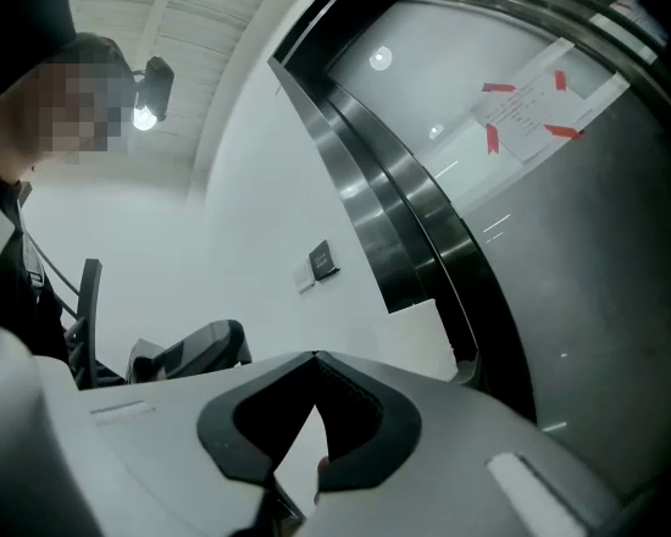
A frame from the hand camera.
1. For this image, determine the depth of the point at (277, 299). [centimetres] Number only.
70.3
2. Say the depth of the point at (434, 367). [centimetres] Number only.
20.7
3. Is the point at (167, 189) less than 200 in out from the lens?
Yes
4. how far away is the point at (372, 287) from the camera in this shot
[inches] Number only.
15.9
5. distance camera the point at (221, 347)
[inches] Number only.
4.7
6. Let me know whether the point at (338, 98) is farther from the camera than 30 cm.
Yes
